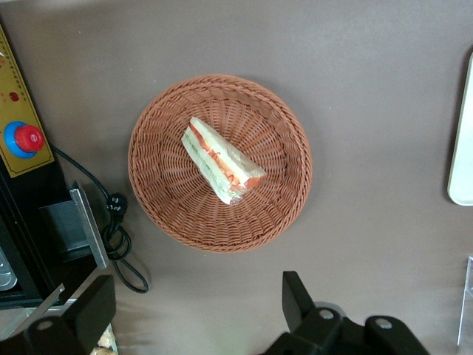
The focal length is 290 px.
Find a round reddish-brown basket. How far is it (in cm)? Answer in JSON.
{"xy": [167, 200], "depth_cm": 51.1}
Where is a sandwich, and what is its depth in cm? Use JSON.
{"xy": [222, 161], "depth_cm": 39.7}
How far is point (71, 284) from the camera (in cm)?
51.9
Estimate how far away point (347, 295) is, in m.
0.579
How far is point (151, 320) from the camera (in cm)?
64.2
